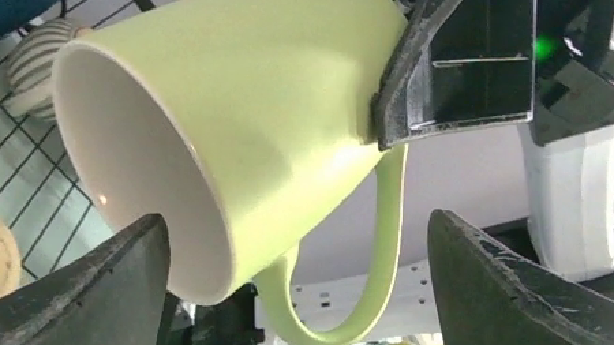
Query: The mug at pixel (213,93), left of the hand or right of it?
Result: Left
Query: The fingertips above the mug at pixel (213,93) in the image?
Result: No
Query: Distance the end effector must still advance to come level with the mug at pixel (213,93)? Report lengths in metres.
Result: 0.017m
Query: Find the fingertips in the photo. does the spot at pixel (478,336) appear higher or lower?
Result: Lower
